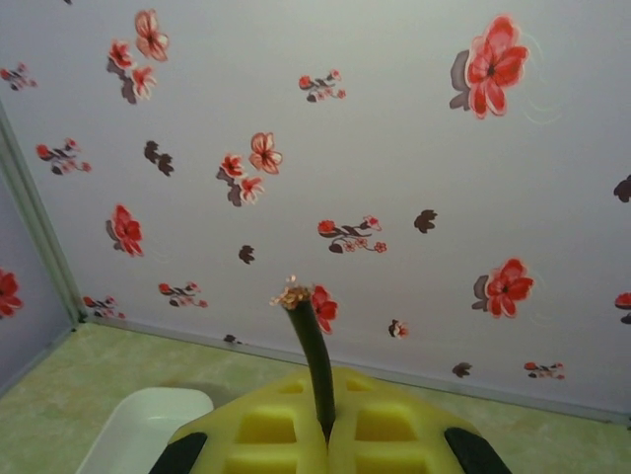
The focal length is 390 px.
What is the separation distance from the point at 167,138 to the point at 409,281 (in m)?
0.484

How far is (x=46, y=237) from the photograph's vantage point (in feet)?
2.703

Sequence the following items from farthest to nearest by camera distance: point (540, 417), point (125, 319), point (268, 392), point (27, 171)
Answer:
point (125, 319)
point (27, 171)
point (540, 417)
point (268, 392)

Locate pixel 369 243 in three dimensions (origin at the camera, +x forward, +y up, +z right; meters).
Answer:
(0.650, -0.010, 0.086)

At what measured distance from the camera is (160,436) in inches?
25.15

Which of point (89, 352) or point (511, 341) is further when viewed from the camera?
point (89, 352)

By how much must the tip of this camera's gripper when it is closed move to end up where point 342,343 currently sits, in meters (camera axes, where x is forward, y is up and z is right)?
(0.680, -0.175, 0.047)

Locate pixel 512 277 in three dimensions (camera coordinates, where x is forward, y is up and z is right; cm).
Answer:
(61.4, -6.5, 31.2)

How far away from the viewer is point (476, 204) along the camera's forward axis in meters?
0.573

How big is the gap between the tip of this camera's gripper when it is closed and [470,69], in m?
0.511

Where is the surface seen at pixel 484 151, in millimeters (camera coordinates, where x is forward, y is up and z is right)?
(534, 120, 233)

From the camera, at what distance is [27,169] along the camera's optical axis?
761 mm

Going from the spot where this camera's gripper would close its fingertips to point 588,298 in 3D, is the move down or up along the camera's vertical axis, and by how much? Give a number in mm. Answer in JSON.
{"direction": "down", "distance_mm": 59}

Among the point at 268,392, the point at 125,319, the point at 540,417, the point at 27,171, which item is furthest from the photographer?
the point at 125,319

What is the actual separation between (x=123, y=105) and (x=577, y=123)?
685 millimetres

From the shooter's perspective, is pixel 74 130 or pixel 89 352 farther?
pixel 89 352

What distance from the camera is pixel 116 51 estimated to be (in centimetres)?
60.3

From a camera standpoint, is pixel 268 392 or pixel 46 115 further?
pixel 46 115

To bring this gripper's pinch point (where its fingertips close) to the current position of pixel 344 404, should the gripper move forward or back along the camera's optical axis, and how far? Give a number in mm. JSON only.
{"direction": "back", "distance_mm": 19}

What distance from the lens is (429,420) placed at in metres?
0.066

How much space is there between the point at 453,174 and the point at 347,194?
16.3 cm

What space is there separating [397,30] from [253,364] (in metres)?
0.640

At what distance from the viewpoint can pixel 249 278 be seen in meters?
0.755

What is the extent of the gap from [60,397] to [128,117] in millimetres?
534

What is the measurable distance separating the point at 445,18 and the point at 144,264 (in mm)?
707

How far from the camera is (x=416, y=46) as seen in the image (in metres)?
0.496

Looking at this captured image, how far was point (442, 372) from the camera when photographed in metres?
0.743
